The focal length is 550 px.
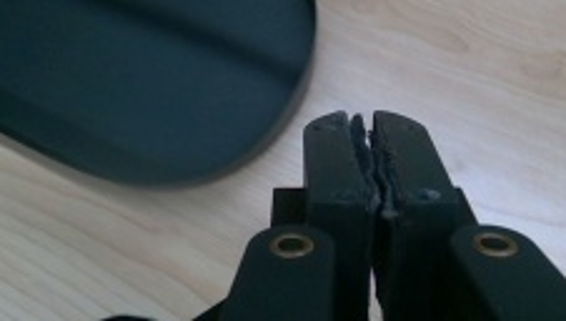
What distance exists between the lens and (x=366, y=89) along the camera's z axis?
274 millimetres

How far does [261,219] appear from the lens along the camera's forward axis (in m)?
0.27

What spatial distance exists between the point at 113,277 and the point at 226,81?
0.11 metres

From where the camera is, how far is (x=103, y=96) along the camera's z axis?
0.28 meters

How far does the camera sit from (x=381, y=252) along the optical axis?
0.273ft

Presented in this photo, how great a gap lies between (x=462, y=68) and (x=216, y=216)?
14.4cm

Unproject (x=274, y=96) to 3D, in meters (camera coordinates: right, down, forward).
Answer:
(-0.004, -0.033, 0.276)

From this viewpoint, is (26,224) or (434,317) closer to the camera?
(434,317)

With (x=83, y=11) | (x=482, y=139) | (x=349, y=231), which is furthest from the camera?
(x=83, y=11)

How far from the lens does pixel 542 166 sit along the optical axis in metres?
0.26

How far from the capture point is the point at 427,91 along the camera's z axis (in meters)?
0.27

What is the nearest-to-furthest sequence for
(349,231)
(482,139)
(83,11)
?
(349,231)
(482,139)
(83,11)

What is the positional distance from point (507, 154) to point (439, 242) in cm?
20.6

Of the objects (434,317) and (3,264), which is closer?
(434,317)

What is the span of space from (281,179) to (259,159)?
1.5 cm

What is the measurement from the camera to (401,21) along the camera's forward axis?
27.8 cm

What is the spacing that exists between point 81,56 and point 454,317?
0.26 m

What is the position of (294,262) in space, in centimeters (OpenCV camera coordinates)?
(0.2, 1.3, 6.9)

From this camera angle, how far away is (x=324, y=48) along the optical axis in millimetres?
278

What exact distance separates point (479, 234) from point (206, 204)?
20.6 centimetres

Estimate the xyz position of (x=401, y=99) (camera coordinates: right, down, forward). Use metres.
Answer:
(0.060, -0.031, 0.271)

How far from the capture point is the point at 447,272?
7.5 cm
